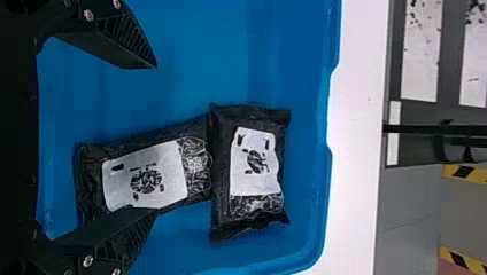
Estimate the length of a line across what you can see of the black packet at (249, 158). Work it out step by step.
True span ≈ 12.3 cm
Edges: (249, 105), (249, 228)
Span in the image = 228 - 105 = 123 px
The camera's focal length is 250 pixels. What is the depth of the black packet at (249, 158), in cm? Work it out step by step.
Depth = focal length · true span / span in the image = 250 · 12.3 / 123 = 25.0 cm
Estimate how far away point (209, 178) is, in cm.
24.5
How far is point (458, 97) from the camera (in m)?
1.90
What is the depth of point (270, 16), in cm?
28.5
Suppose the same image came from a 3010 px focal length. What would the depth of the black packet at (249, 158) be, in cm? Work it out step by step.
Depth = focal length · true span / span in the image = 3010 · 12.3 / 123 = 301.0 cm
